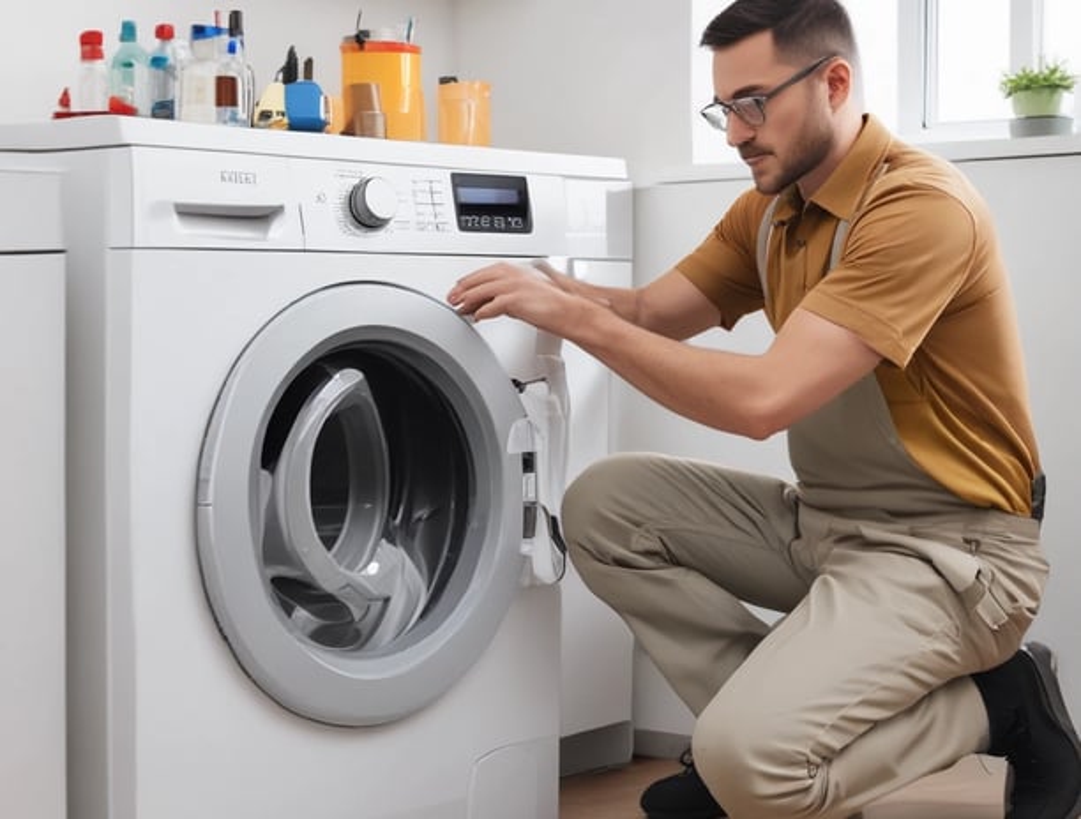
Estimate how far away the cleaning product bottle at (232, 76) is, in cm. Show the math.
Endpoints: (232, 37), (232, 125)
Real size ≈ 11.2 cm
Apparent size = 125 - 37 = 88 px
Focal length ≈ 1650 px
Depth = focal length * real size / apparent size = 1650 * 11.2 / 88 = 210.0 cm
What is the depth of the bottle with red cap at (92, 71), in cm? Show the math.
Endpoints: (90, 29), (89, 113)
Real size ≈ 10.9 cm
Apparent size = sqrt((90 - 89)^2 + (113 - 29)^2) = 84 px
Depth = focal length * real size / apparent size = 1650 * 10.9 / 84 = 214.1 cm
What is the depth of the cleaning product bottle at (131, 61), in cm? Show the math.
Endpoints: (133, 20), (134, 108)
Real size ≈ 11.3 cm
Apparent size = sqrt((134 - 133)^2 + (108 - 20)^2) = 88 px
Depth = focal length * real size / apparent size = 1650 * 11.3 / 88 = 211.9 cm
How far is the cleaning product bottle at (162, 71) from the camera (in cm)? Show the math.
Endpoints: (164, 22), (164, 119)
Real size ≈ 12.4 cm
Apparent size = 119 - 22 = 97 px
Depth = focal length * real size / apparent size = 1650 * 12.4 / 97 = 210.9 cm
